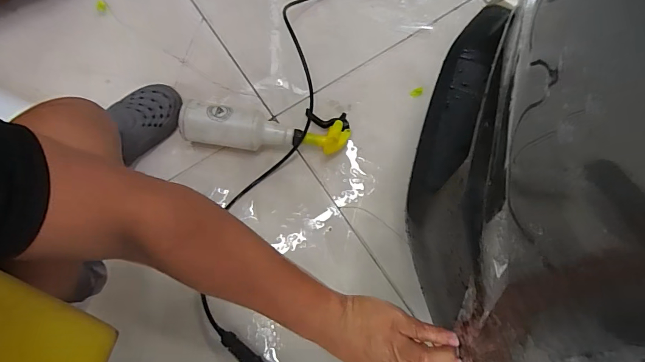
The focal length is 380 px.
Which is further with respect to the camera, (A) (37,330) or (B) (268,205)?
(B) (268,205)

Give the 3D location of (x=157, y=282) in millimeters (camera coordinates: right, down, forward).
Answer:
(-311, 192, 712)

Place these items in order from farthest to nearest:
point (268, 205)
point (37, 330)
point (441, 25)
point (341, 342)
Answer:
point (441, 25) → point (268, 205) → point (341, 342) → point (37, 330)

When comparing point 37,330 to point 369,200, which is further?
point 369,200

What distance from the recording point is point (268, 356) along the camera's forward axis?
0.702 m

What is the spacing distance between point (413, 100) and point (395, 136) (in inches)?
3.69

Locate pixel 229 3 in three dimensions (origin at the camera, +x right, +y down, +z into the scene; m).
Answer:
(-0.234, -0.448, 0.952)

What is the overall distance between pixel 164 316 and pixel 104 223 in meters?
0.483

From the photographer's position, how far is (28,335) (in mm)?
138

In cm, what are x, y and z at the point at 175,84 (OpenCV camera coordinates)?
(-33.0, -21.7, 84.6)

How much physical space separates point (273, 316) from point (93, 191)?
206 mm

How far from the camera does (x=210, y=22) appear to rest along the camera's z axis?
3.055 feet

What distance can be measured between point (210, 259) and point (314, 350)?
49.2cm

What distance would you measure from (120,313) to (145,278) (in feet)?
0.234

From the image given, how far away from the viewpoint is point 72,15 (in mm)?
873

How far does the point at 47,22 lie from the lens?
84.3 cm

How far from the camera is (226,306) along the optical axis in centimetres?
72.0

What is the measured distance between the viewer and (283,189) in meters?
0.813

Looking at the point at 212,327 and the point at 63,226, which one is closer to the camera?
the point at 63,226

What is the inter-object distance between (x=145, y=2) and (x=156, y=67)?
208 millimetres

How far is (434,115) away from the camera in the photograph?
532 mm

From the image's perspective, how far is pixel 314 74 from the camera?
2.913ft

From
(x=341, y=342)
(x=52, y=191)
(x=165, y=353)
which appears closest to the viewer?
(x=52, y=191)
